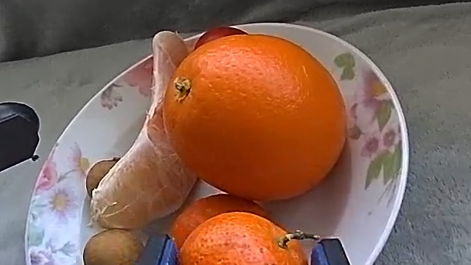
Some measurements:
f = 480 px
Copying the photo's arrangement of the large orange seen at (255, 109) and the peeled pomelo segment onto a shelf, which side would the large orange seen at (255, 109) occupy, left or right? right
If someone pokes the right side of the peeled pomelo segment from the camera's perspective, does it slide closer or farther with respect to the large orange seen at (255, 109)? farther
